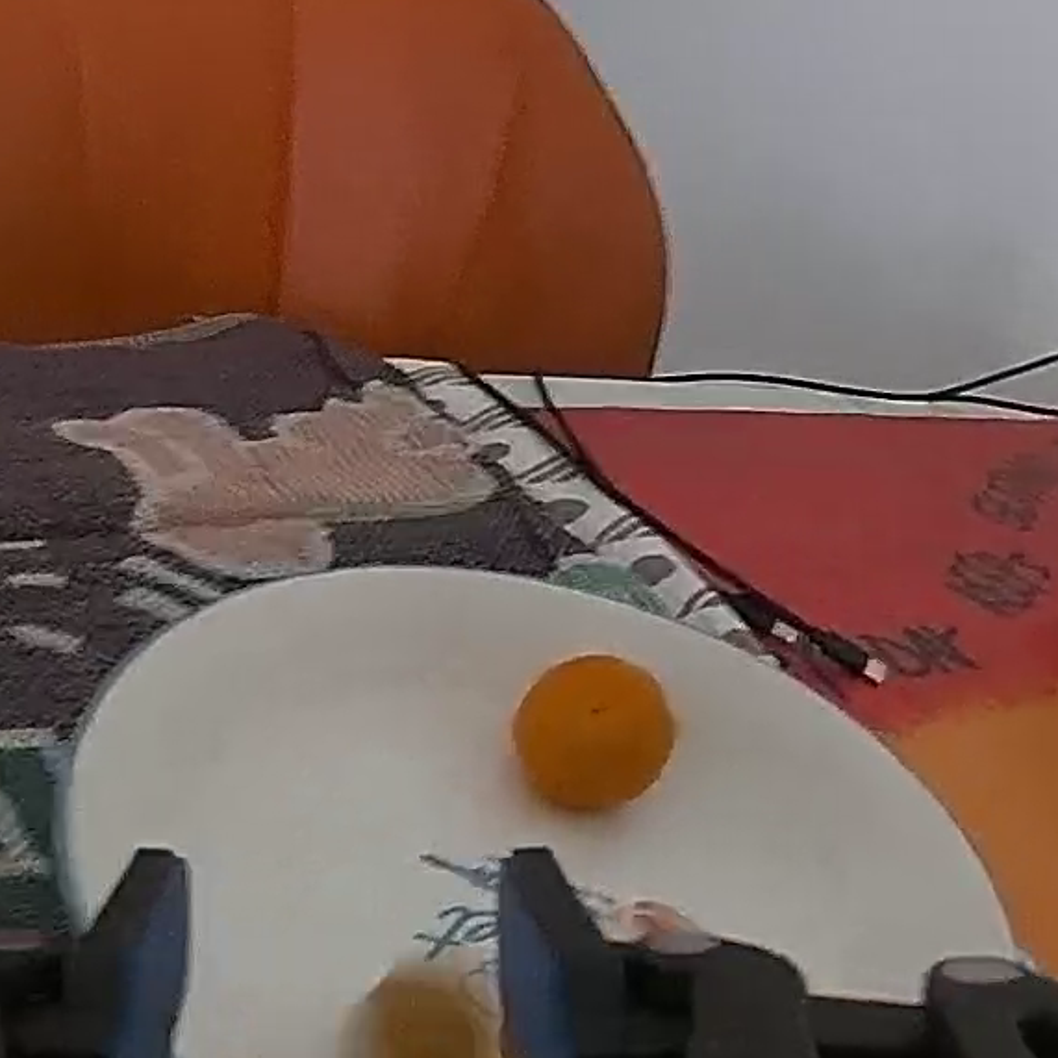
Prompt: How wide should I open the fingers to get around the small orange fruit seen at (597, 725) (centimetres)? No need to be exact.
Response: Approx. 4cm

Prompt: How far from the camera would you say the white plate seen at (319, 734) is (centimetres)? No need to be exact.
Response: Approx. 32cm

Prompt: the depth at the small orange fruit seen at (597, 725) (centimetres)? No need to be exact.
Response: Approx. 32cm

